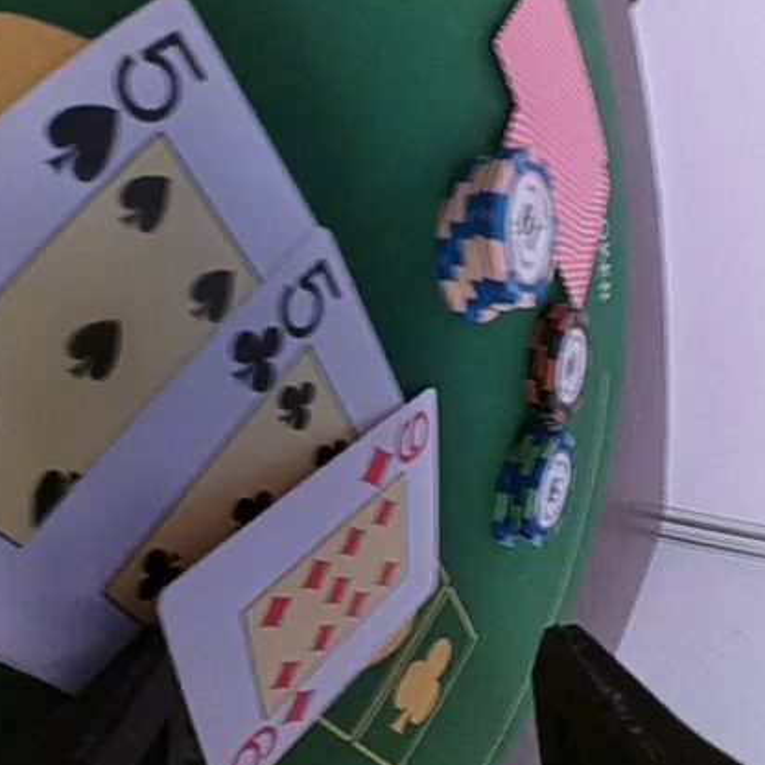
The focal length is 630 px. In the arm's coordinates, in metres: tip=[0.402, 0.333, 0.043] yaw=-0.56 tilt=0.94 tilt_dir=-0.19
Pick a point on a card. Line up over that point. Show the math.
Card: pixel (281, 616)
Spot straight below the gripper: (251, 614)
Error right in the image ≈ 0.008 m
Error up in the image ≈ -0.005 m
Image right, in the arm's axes = (cos(yaw), sin(yaw)) = (cos(-0.56), sin(-0.56)) = (0.847, -0.531)
Image up, in the arm's axes = (-sin(yaw), cos(yaw)) = (0.531, 0.847)
Move = error right · image right + error up · image up = 0.008 · (0.847, -0.531) + (-0.005) · (0.531, 0.847) = (0.004, -0.008) m
New position = tip + move = (0.402, 0.333) + (0.004, -0.008) = (0.406, 0.325) m
Length of the move = √(0.004² + (-0.008)²) = 0.009 m
Lined up before the move (within 0.02 m)? 0.009 < 0.02, so yes
